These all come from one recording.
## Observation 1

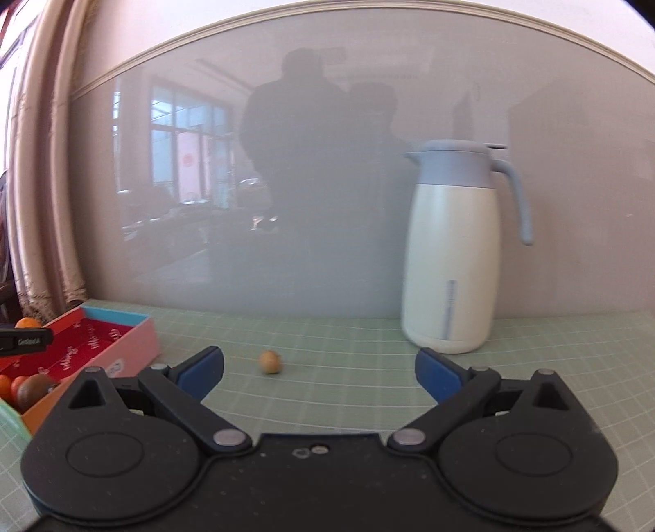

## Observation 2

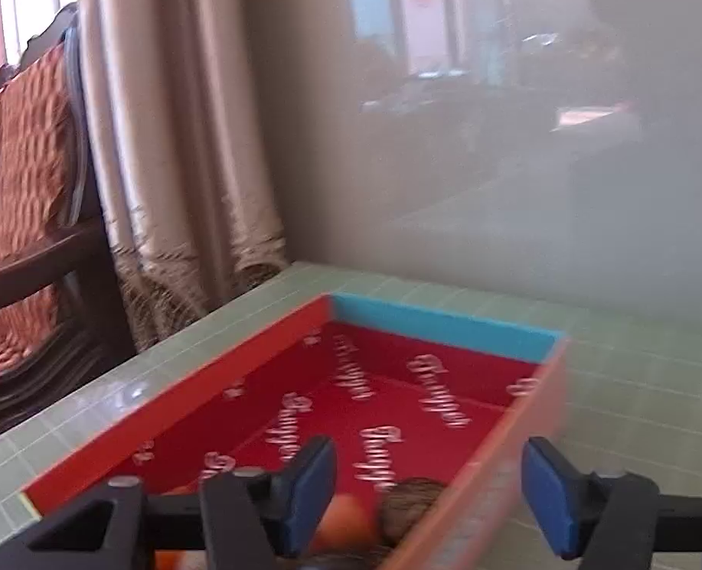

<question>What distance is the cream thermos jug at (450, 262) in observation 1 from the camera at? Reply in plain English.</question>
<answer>Close to 33.0 cm.</answer>
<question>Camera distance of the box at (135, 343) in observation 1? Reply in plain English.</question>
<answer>Roughly 32.2 cm.</answer>
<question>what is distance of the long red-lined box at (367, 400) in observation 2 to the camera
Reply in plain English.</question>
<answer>About 35.8 cm.</answer>
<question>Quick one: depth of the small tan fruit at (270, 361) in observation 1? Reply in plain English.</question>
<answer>It's about 33.7 cm away.</answer>
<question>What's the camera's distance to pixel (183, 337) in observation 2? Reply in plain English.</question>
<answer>Roughly 48.4 cm.</answer>
